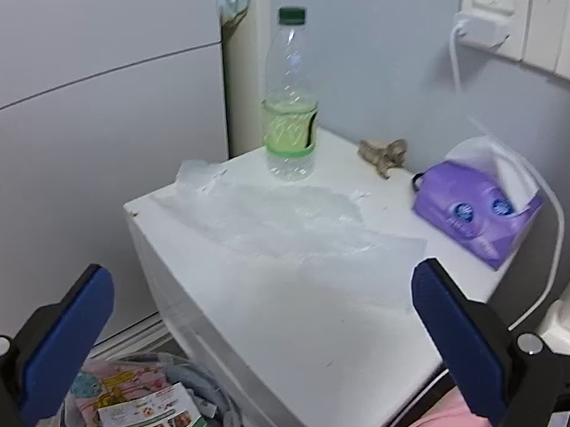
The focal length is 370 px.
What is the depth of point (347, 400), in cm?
23.8
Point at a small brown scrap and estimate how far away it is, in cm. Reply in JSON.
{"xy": [382, 154], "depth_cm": 49.6}
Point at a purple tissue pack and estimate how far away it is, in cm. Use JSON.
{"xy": [476, 211], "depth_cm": 34.0}
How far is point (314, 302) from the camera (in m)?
0.320
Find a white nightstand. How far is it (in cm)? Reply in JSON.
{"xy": [265, 311], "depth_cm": 31.3}
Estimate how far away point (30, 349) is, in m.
0.062
